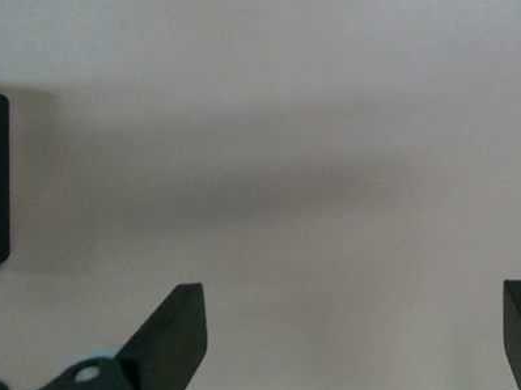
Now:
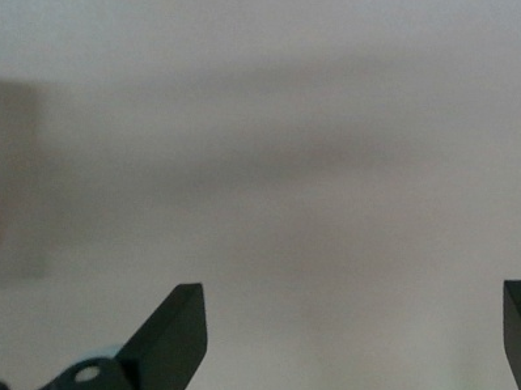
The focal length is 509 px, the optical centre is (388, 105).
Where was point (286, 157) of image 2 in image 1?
[292, 163]
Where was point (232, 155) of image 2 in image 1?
[241, 160]
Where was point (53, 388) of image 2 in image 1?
on the gripper
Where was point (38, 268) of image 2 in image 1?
[50, 270]
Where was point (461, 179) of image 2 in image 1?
[457, 186]
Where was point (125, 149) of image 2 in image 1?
[139, 154]
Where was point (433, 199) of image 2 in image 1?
[431, 204]
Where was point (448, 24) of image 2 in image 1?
[445, 39]
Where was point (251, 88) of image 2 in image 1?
[262, 97]
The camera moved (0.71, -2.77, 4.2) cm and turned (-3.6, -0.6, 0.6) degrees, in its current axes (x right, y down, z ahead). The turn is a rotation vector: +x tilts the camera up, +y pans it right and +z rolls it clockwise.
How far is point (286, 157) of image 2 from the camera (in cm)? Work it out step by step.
Same point in image 1: (292, 163)
Lens distortion: small
Corrected for the turn = (292, 163) rotated by (3.6, 0.6, -0.6) degrees = (298, 132)
Disparity in y = 132 − 157 = -25 px
Pixels from centre = 132 − 105 = 27 px
Depth = (focal length × move down − pixels from centre × move ahead) / disparity = (509 × (-2.77) − 27 × 4.2) / (-25) = (-1409.93 − 113.4) / (-25) = -1523.33 / (-25) = 60.9 cm
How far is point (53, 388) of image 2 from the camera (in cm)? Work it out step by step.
Same point in image 1: it moves with the camera, so can't triangulate
Estimated depth ≈ 9.8 cm
